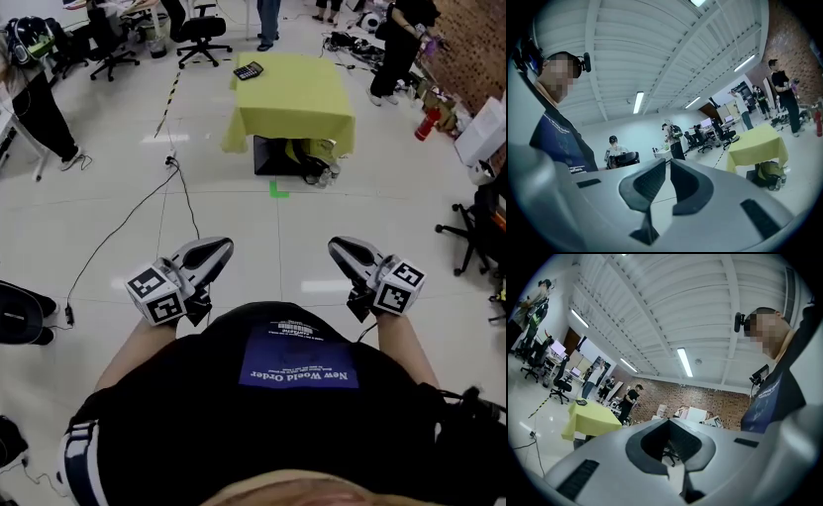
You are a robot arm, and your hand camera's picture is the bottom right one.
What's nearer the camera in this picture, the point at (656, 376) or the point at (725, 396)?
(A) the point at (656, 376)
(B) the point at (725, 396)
B
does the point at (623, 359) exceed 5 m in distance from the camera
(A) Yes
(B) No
B
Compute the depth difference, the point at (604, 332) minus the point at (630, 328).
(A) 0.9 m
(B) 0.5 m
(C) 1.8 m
B
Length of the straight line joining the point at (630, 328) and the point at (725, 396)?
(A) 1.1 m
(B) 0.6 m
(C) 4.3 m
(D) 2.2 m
C
